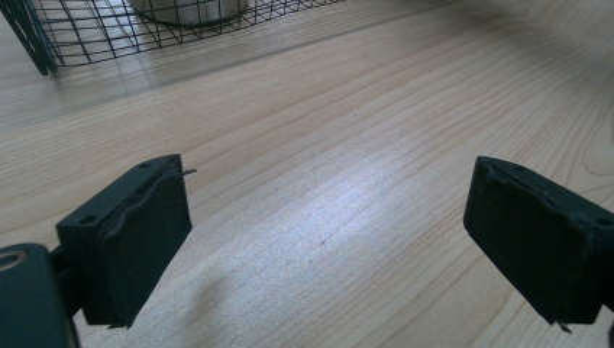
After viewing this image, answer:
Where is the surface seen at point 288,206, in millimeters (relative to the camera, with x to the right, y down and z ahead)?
(-8, 15, 145)

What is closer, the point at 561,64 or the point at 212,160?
the point at 212,160

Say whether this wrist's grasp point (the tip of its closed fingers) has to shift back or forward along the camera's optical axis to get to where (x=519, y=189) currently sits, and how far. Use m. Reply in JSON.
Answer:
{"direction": "back", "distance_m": 0.038}

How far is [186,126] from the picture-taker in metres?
0.165

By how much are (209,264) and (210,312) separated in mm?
18

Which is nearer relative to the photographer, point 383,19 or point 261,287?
point 261,287

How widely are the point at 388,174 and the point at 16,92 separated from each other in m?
0.201

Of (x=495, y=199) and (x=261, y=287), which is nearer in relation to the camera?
(x=495, y=199)

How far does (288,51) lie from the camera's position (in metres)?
0.214

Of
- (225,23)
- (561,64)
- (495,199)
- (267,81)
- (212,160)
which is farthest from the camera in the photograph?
(561,64)

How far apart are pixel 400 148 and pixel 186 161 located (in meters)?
0.113

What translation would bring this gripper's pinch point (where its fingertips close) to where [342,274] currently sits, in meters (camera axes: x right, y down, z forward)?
(0.004, 0.035, 0.016)

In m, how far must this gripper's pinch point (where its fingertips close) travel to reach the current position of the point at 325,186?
0.041

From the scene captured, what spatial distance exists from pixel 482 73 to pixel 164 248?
0.241 metres

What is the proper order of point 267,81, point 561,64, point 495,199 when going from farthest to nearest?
1. point 561,64
2. point 267,81
3. point 495,199

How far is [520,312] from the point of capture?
128mm

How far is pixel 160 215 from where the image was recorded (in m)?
0.081

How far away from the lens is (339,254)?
0.439ft

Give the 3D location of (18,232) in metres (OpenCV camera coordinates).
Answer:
(-0.114, 0.023, 0.123)

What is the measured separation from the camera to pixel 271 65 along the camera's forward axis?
203 mm

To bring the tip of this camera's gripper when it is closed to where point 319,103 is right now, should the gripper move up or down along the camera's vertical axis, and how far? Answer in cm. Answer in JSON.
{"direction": "up", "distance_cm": 4.8}

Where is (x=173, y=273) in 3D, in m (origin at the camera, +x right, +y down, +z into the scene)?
(-0.051, 0.039, 0.121)

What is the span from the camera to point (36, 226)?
0.411 ft

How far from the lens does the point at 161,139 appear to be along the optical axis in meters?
0.158

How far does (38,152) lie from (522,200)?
19.1 cm

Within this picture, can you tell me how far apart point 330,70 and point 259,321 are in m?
0.158

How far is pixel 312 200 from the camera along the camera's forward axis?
14.8cm
